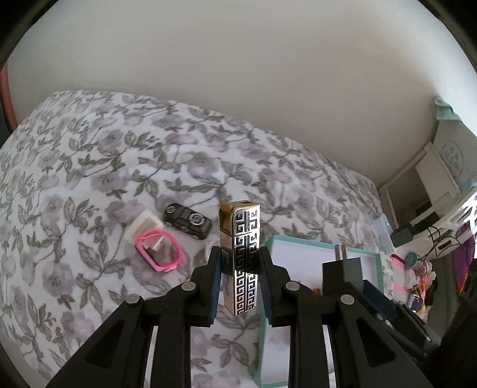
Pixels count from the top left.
Q: Where should a text box go to avoid covering the white box located at (143, 225), right or left?
A: right
Q: To make the gold lighter located at (242, 256) as far from the camera as the black toy car located at (187, 220), which way would the gold lighter located at (242, 256) need to move, toward the camera or away from the camera?
A: away from the camera
Q: If depth keying removed only the more distant of the gold lighter located at (242, 256) and the black toy car located at (187, 220), would the black toy car located at (187, 220) disappear from the picture?
A: yes
Q: To slide the white box located at (143, 225) away from the centre of the photo, which side of it should you push on, left or right?
A: right
